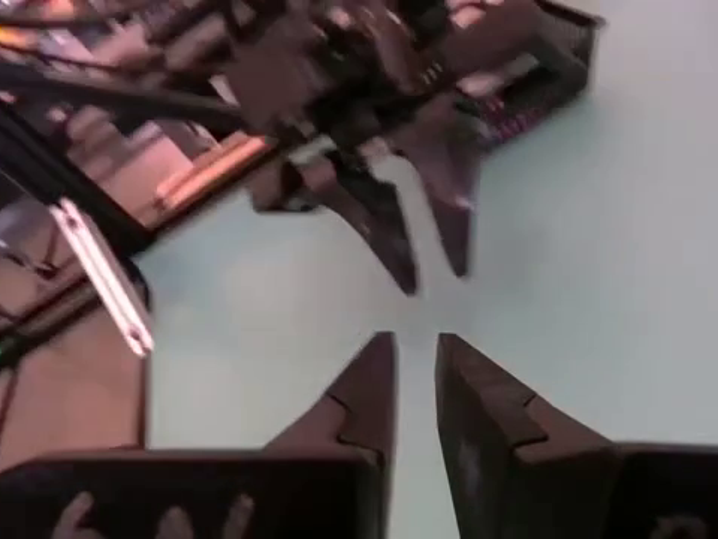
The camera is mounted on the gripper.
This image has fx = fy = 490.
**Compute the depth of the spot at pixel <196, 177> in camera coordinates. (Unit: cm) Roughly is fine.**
53

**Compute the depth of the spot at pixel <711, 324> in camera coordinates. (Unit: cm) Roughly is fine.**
22

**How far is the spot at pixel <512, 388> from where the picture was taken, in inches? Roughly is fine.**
3

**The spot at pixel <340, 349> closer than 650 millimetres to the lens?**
Yes

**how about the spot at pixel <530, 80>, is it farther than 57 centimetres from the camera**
No

